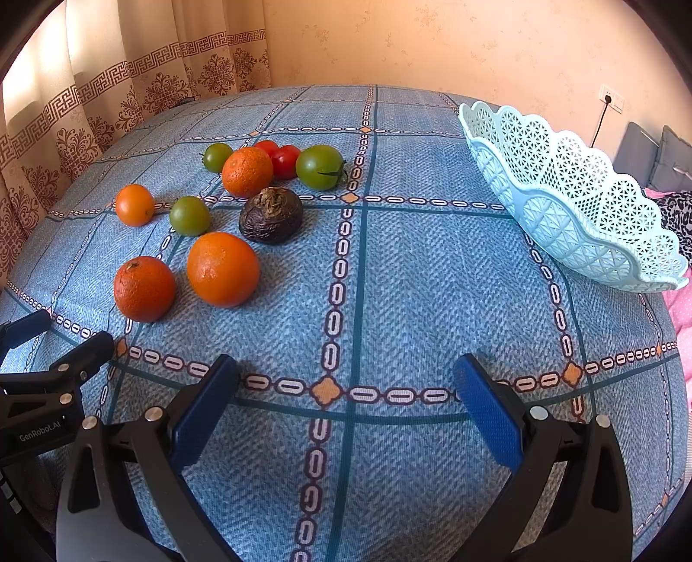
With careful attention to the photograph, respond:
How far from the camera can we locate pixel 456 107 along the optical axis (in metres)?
0.310

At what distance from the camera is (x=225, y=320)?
12.4 cm

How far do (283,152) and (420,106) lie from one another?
0.246 m

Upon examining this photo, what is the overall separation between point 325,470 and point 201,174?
0.251 m

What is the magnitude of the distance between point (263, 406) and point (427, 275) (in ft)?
0.338

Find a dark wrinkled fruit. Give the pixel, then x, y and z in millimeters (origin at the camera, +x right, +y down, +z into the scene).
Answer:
(271, 214), at (-39, -38, 141)

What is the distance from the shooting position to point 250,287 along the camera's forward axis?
0.120m

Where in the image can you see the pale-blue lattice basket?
(575, 203)

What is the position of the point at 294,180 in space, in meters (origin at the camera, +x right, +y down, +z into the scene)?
(-0.037, -0.080, 0.193)

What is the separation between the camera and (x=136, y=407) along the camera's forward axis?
93 mm

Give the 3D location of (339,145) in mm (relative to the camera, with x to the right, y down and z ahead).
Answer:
(-3, -130, 227)

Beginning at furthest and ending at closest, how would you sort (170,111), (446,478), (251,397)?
(170,111)
(251,397)
(446,478)

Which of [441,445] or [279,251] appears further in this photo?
[279,251]

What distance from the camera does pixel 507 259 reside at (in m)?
0.140

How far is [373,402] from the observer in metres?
0.100

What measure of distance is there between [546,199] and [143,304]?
19.5 cm

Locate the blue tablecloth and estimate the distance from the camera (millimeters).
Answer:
[411,281], 135 millimeters

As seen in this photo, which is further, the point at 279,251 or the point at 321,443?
the point at 279,251

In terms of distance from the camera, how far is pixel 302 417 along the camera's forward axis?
0.318 feet

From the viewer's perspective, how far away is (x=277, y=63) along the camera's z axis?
79.4 cm
